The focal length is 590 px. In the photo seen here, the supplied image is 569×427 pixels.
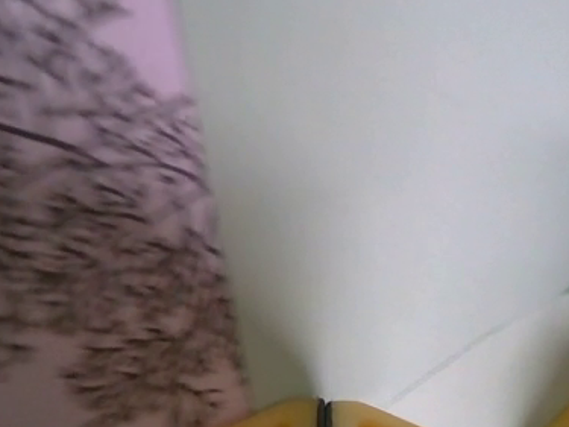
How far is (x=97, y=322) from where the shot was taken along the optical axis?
6.9cm

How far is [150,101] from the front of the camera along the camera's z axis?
0.068 m

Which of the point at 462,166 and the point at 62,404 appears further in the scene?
the point at 462,166

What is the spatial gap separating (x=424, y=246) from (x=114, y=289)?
57 mm

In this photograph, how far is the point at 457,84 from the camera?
102 millimetres

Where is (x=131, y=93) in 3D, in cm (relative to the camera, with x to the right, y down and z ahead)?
(-1.7, -1.3, 6.6)

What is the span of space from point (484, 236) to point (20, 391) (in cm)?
8.7

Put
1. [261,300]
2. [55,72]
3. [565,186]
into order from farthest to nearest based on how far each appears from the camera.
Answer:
[565,186]
[261,300]
[55,72]

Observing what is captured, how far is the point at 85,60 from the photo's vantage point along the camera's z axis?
0.062m

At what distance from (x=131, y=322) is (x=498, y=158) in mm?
78

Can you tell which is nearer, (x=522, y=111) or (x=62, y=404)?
(x=62, y=404)

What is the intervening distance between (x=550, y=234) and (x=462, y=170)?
0.139ft

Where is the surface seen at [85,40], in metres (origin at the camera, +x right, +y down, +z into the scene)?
(-0.020, -0.018, 0.062)

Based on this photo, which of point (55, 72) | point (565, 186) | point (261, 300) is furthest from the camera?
point (565, 186)

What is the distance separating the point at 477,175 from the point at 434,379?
0.134 ft

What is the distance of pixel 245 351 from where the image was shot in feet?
0.275

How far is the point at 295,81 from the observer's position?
0.080 meters

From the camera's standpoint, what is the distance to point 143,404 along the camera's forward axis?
7.5 cm

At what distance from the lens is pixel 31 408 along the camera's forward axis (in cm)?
6.6

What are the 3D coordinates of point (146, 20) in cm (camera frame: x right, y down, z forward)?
(-1.5, -2.1, 6.6)

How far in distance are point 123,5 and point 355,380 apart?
6.9 centimetres

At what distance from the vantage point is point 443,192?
4.14 inches

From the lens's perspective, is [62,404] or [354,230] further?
[354,230]
